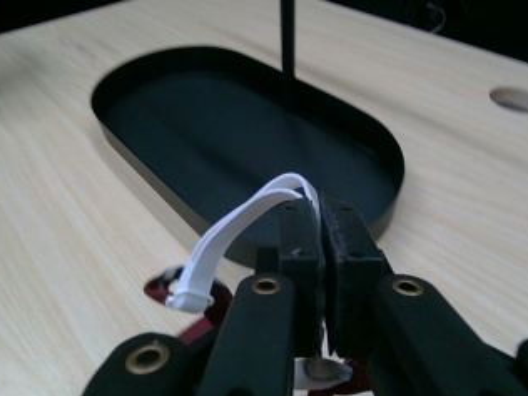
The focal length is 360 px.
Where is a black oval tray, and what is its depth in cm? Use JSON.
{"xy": [201, 126], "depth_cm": 32.4}
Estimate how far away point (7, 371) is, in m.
0.184
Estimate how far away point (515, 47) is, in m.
1.286
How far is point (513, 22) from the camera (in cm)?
127.0
